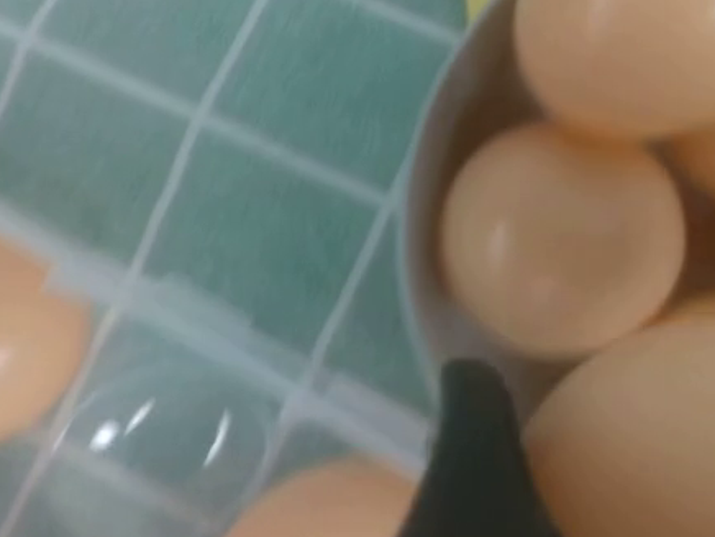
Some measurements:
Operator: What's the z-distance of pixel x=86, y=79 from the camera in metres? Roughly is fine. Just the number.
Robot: 0.22
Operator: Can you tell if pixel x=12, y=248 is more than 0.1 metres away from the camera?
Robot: yep
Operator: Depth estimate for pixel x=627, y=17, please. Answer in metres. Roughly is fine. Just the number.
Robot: 0.15
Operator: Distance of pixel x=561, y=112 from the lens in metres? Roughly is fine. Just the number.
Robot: 0.16
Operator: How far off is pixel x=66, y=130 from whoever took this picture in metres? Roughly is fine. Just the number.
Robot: 0.22
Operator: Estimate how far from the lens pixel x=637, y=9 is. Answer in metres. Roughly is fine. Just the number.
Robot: 0.15
